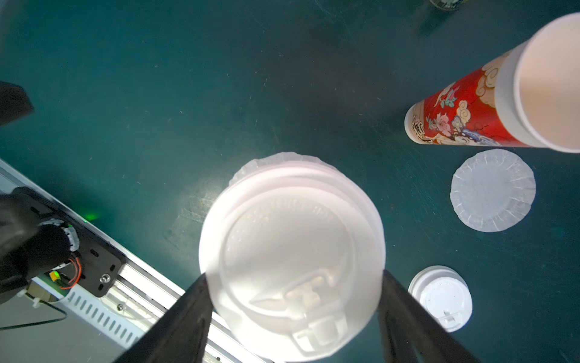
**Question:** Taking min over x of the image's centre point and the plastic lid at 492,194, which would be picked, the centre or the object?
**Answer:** the centre

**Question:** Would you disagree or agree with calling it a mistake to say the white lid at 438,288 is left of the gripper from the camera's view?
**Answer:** agree

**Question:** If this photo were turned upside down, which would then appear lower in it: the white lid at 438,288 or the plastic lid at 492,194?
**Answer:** the plastic lid

